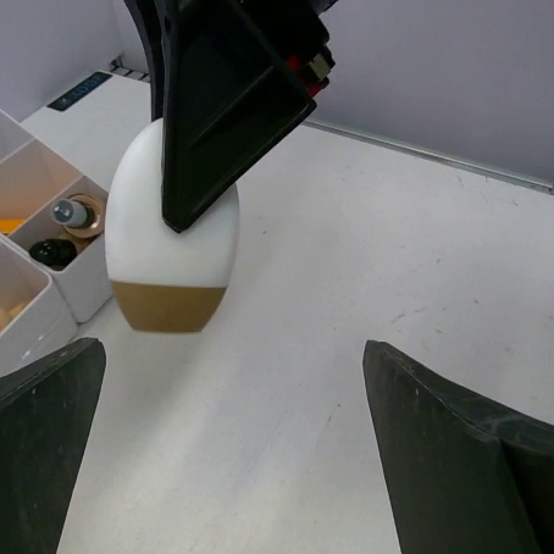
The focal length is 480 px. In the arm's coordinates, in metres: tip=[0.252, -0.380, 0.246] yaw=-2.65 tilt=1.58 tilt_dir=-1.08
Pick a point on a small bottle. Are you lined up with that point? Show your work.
Small bottle: pixel (79, 214)
Going straight down, the gripper lands at: (253, 537)
Offset right in the picture: about -0.130 m
Offset up in the picture: about 0.198 m
Picture right, in the arm's axes = (cos(yaw), sin(yaw)) = (cos(-2.65), sin(-2.65)) = (-0.882, -0.472)
Picture up, in the arm's axes = (-sin(yaw), cos(yaw)) = (0.472, -0.882)
Move = offset right * picture right + offset up * picture up = -0.130 * (-0.882, -0.472) + 0.198 * (0.472, -0.882) = (0.208, -0.113) m
New position = tip + move = (0.252, -0.380) + (0.208, -0.113) = (0.460, -0.493) m
Distance to move = sqrt(0.208^2 + (-0.113)^2) = 0.237 m
Lined up (within 0.02 m)? 0.237 >= 0.02, so no
